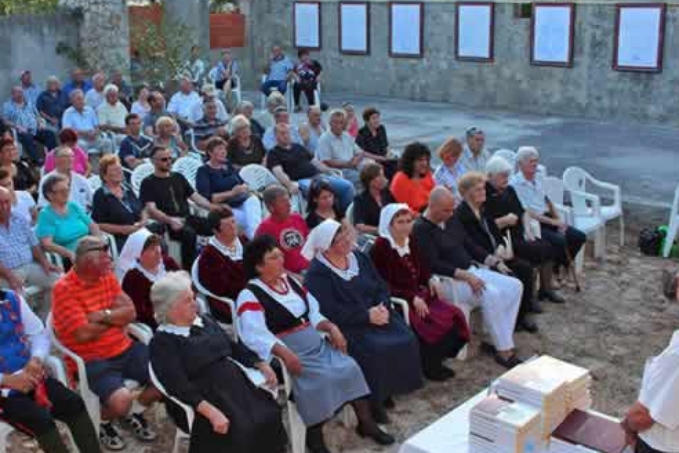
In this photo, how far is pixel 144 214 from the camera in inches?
262

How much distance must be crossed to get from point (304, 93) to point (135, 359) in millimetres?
10672

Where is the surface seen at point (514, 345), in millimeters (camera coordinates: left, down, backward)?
(-1146, 786, -5902)

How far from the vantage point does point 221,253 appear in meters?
5.29

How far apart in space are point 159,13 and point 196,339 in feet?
44.7

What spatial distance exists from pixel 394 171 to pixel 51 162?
324cm

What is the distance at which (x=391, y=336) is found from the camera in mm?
4992

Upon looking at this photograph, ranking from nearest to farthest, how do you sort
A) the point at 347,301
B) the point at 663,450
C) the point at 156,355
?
the point at 663,450 < the point at 156,355 < the point at 347,301

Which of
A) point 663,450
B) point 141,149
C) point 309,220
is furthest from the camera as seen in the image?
point 141,149

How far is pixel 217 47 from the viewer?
1758 centimetres

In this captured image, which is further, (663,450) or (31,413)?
(31,413)

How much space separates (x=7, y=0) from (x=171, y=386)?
47.7 feet

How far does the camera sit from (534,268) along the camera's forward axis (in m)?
6.49

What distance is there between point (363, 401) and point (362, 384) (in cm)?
16

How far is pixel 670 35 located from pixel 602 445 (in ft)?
34.8

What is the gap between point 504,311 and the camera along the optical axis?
5.70m

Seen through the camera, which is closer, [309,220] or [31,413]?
[31,413]

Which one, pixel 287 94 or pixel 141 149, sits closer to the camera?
pixel 141 149

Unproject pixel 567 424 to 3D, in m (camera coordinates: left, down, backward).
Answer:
(-0.90, 0.78, -3.56)

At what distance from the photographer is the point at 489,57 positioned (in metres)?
14.7

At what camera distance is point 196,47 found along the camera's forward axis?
15.4 m

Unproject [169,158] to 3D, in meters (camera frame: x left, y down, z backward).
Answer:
(1.30, -0.52, -6.74)

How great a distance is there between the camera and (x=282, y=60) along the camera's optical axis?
14.9 m
